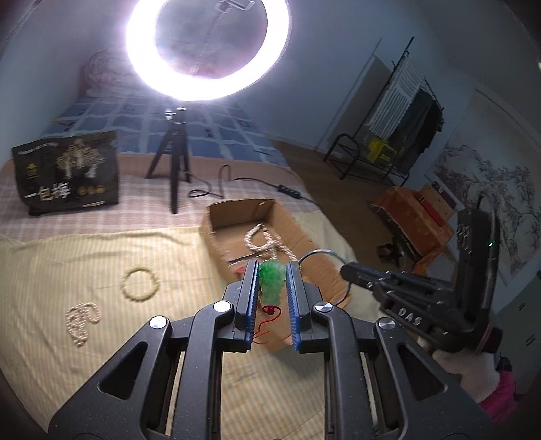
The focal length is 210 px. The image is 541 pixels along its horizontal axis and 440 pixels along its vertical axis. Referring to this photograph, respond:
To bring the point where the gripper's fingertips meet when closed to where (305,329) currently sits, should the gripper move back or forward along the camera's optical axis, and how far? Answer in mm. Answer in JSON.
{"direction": "back", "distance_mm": 58}

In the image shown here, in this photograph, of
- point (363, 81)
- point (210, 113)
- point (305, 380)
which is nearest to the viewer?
point (305, 380)

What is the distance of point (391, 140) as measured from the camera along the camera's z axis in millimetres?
2081

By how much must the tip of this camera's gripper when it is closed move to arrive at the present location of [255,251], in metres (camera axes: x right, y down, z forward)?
(-0.028, 0.036, 0.258)

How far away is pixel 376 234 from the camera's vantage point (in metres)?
1.440

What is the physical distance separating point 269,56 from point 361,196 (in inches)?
70.11

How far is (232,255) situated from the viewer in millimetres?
364

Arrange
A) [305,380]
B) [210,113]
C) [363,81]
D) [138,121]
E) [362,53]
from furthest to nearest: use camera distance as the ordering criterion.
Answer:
[363,81]
[362,53]
[210,113]
[138,121]
[305,380]

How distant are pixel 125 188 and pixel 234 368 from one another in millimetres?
404

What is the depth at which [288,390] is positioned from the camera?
0.731ft

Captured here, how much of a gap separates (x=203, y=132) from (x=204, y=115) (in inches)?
8.45

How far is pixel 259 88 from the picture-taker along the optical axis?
1.532m

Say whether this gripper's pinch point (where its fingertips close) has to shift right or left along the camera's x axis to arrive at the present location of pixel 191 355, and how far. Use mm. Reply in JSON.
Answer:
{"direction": "left", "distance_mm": 25}

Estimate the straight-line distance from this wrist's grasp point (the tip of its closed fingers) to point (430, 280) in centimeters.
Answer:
17.4

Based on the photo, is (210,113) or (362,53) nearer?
(210,113)

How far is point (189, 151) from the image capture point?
602mm

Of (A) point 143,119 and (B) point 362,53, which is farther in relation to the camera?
(B) point 362,53

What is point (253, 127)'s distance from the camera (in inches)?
40.83

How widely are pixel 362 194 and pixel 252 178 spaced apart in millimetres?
1644

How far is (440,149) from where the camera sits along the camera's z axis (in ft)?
7.757

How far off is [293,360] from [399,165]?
105.94 inches

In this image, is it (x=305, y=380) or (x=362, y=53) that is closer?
(x=305, y=380)

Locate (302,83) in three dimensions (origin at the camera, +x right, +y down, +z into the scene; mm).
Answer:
(290, -1185, 1623)

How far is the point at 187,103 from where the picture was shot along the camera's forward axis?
319 millimetres

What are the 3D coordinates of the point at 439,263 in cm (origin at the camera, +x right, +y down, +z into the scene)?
(164.4, 48.7, 150.0)

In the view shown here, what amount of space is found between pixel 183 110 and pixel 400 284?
41.3cm

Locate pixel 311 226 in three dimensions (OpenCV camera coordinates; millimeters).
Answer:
(104, 34, 529)
